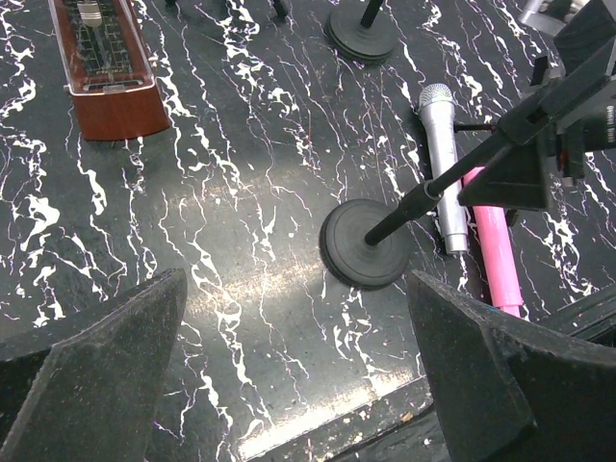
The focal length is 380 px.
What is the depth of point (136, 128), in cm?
41.5
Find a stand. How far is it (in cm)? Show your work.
Location: (364, 38)
Endpoints: (325, 32), (395, 32)
Size in pixels = 395 − 325 = 70 px
Physical size ≈ 10.8 cm
Depth = focal length × physical size ÷ size in pixels = 380 × 10.8 ÷ 70 = 58.6 cm
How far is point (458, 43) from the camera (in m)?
0.61
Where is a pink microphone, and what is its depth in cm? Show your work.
Location: (491, 220)
Endpoints: (484, 264), (513, 258)
Size in pixels = √((513 − 484)² + (264 − 258)²) = 30 px
Physical size ≈ 3.4 cm
Depth = focal length × physical size ÷ size in pixels = 380 × 3.4 ÷ 30 = 43.1 cm
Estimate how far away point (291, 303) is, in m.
0.41
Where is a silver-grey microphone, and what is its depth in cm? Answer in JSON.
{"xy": [437, 110], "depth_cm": 49.5}
